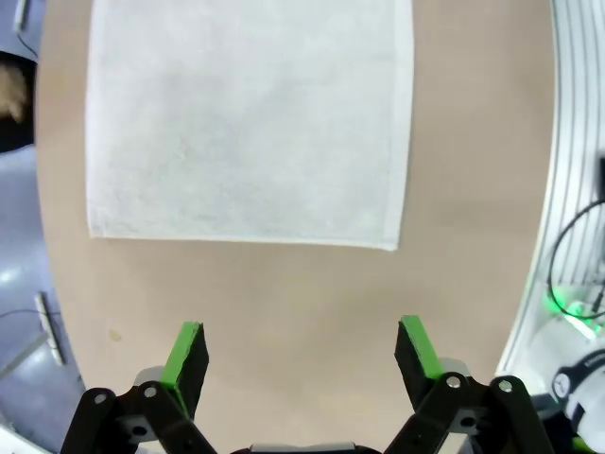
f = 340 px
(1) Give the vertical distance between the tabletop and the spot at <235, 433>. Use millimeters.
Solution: It's 0 millimetres up.
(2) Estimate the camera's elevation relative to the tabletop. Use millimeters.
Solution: It's 316 millimetres up.
